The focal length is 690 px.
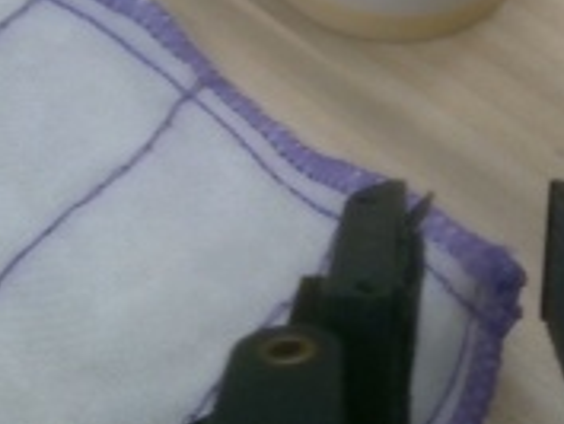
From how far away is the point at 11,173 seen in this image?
153 millimetres

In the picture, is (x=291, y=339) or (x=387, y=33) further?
(x=387, y=33)

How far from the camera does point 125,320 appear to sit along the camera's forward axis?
0.138m

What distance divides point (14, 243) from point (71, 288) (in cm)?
1.6

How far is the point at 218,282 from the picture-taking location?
139 millimetres

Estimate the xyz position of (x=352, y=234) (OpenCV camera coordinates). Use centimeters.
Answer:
(0.9, 0.3, 8.7)

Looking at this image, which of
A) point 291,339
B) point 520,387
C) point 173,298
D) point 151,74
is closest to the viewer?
point 291,339

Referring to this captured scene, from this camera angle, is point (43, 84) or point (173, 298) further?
point (43, 84)

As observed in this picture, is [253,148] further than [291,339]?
Yes

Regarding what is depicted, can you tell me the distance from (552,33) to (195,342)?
105 millimetres

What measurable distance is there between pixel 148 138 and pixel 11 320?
4.4 cm

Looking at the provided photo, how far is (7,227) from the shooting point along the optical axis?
0.486ft

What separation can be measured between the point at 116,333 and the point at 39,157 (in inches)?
1.67

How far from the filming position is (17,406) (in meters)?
0.133

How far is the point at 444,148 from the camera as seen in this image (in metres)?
0.145

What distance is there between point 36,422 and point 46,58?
79mm

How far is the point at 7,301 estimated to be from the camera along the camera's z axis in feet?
0.466

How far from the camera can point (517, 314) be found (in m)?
0.113

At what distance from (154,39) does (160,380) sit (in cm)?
7.7

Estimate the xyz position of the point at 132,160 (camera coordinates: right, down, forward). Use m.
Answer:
(-0.030, -0.011, 0.152)

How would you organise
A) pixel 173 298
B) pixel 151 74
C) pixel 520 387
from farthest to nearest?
pixel 151 74 → pixel 173 298 → pixel 520 387

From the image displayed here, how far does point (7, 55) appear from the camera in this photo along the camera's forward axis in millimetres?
166

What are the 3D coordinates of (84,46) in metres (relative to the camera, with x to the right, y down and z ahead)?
(-0.043, -0.037, 0.165)
